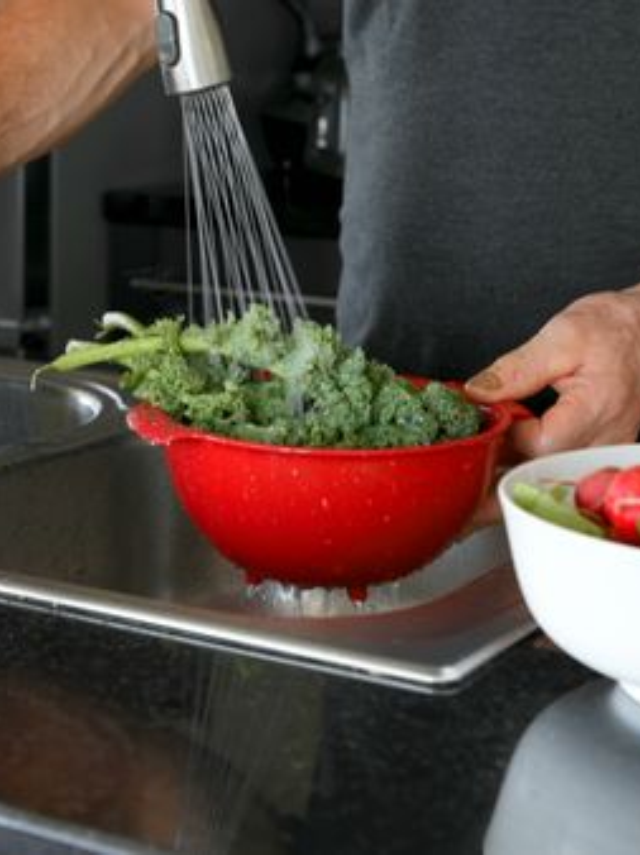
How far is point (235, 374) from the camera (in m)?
1.071
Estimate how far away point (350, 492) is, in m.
1.051
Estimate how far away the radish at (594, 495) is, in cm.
88.0
